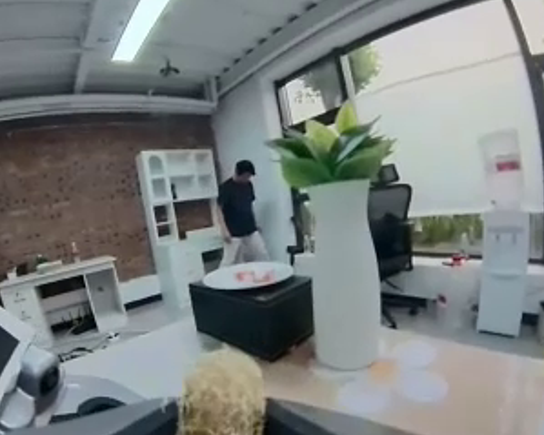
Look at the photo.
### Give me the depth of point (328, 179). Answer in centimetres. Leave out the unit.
31.8

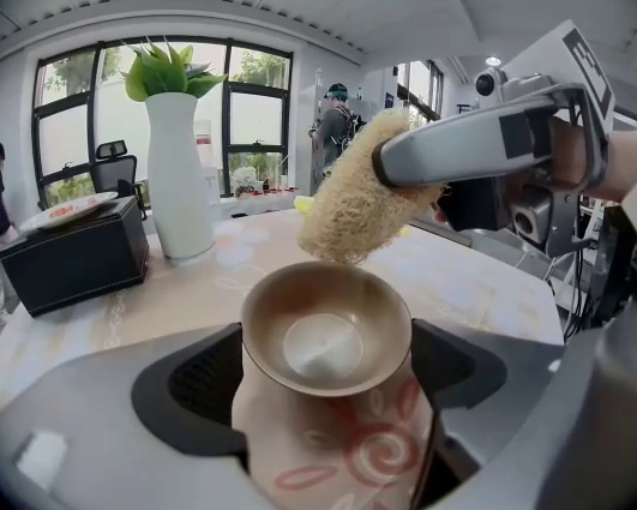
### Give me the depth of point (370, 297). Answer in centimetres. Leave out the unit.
14.8

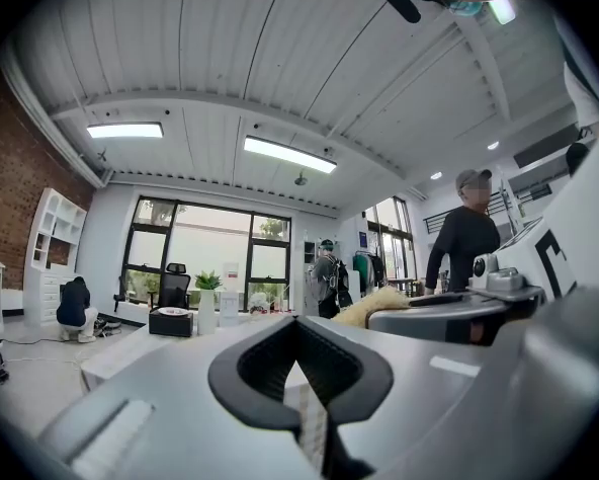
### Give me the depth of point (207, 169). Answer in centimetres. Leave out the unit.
237.4

